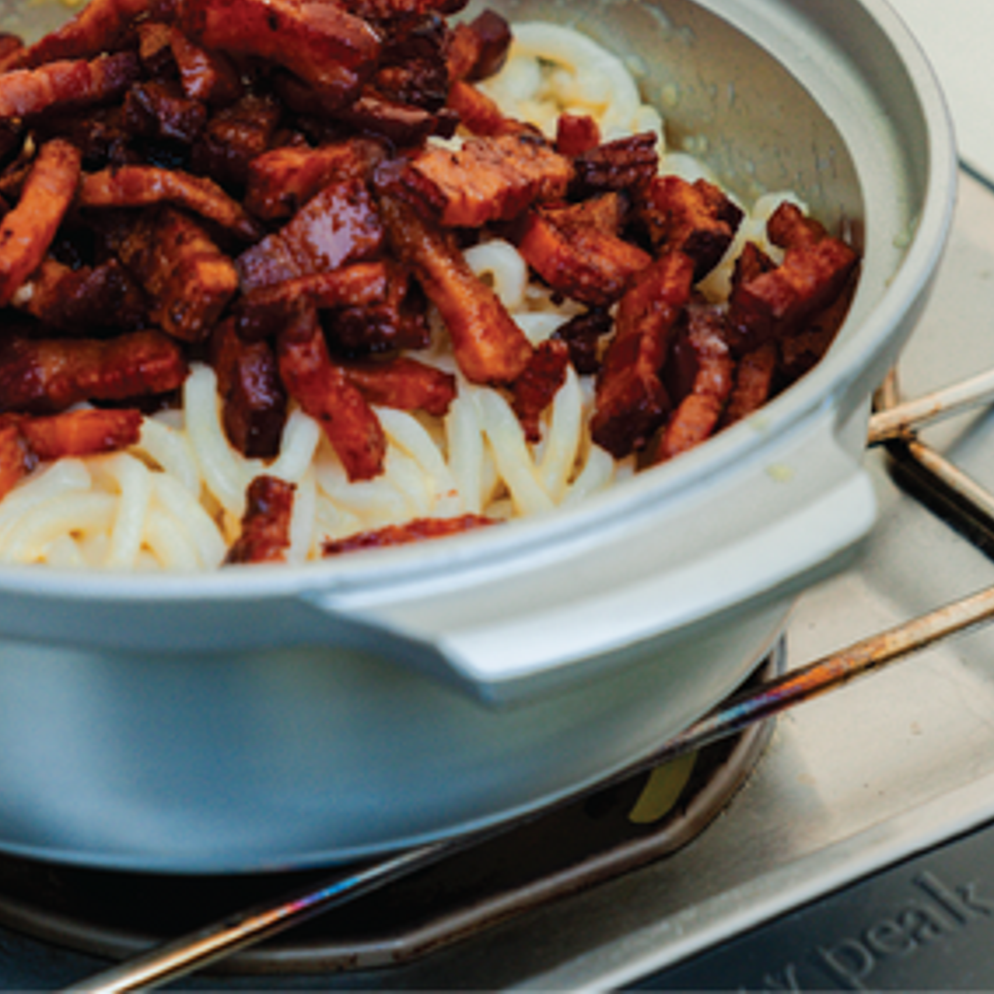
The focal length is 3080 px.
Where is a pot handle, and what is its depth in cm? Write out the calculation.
Pixel: (621, 600)
Opposite edges: (348, 642), (873, 523)
Size in the image = sqrt((873 - 348)^2 + (642 - 523)^2) = 538 px
True size: about 7.0 cm
Distance from the camera = focal length * true size / size in the image = 3080 * 7.0 / 538 = 40.1 cm
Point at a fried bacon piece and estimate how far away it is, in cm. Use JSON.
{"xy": [78, 369], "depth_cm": 48.7}
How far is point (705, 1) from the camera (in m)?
0.542
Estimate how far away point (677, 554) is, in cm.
40.7
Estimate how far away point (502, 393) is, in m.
0.506
